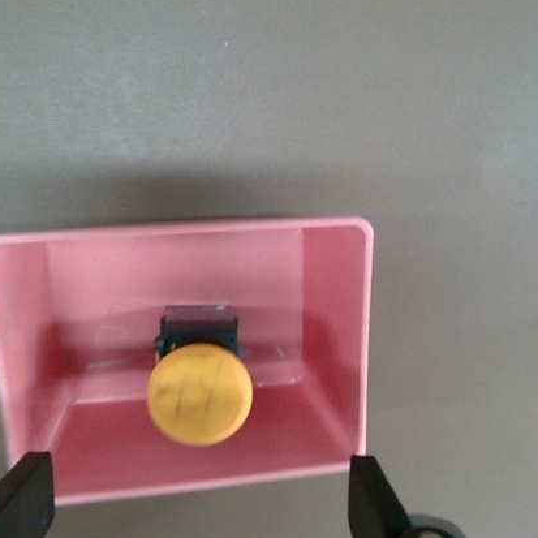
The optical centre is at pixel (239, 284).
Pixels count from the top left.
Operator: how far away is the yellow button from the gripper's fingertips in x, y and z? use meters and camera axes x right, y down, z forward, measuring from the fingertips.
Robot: (-0.003, -0.023, 0.020)
